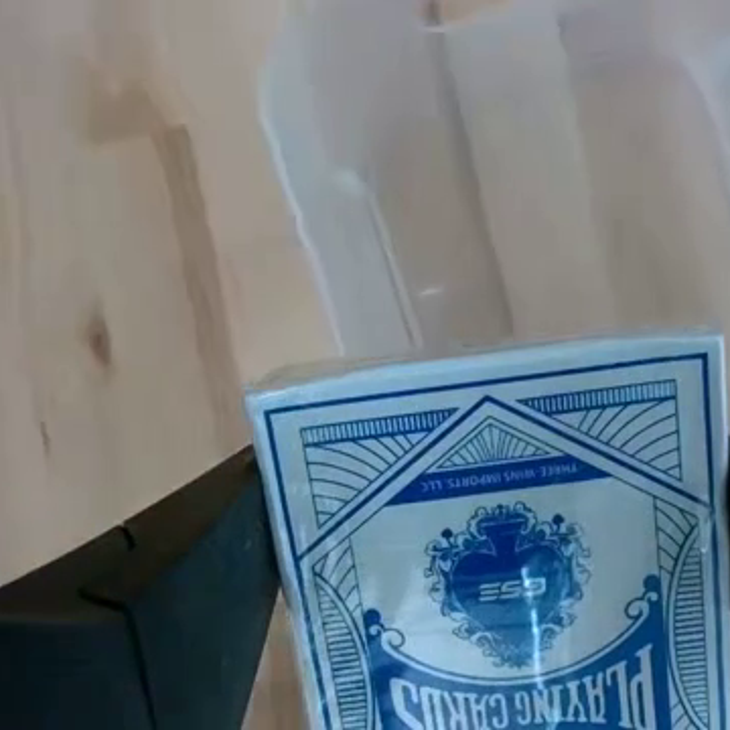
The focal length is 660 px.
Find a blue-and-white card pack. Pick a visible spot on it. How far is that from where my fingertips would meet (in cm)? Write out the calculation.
Where the fingertips would meet: at (508, 474), depth ≈ 10.9 cm
Blue-and-white card pack: at (495, 479), depth ≈ 9.2 cm
Forward = object depth − fingertip depth = 9.2 − 10.9 = -1.7 cm
Right of the fingertips ≈ -0.3 cm
Down from the fingertips ≈ -0.2 cm
Total distance = √(forward² + right² + down²) = √((-1.7)² + (-0.3)² + (-0.2)²) = 1.7 cm
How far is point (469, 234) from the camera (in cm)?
23.4
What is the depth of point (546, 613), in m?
0.096
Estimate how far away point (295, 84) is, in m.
0.235
